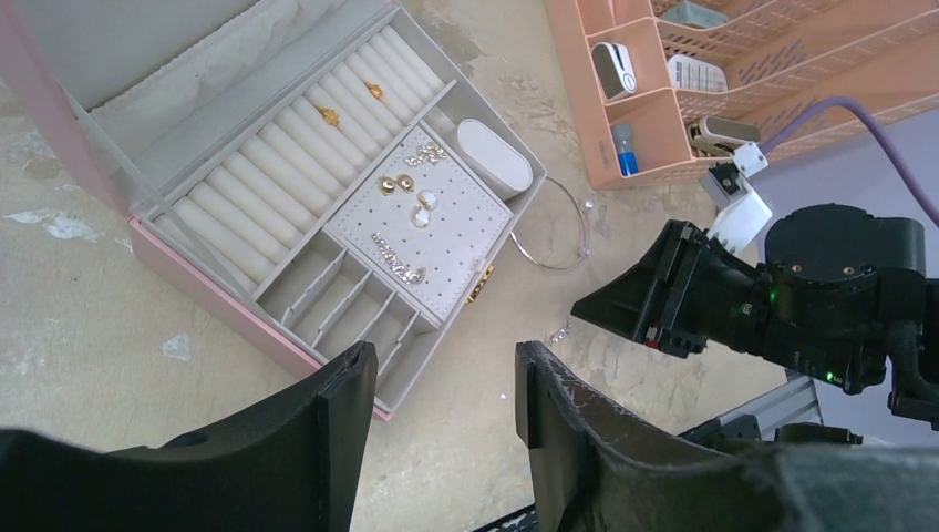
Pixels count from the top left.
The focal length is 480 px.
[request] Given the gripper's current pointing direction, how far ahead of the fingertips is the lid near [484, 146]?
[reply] It's 8.7 inches.
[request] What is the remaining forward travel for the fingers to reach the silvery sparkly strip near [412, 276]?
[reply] 4.7 inches forward.
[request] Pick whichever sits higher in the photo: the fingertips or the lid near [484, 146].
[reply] In the photo, the lid near [484, 146] appears higher than the fingertips.
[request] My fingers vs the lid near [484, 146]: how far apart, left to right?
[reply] 0.5 inches right.
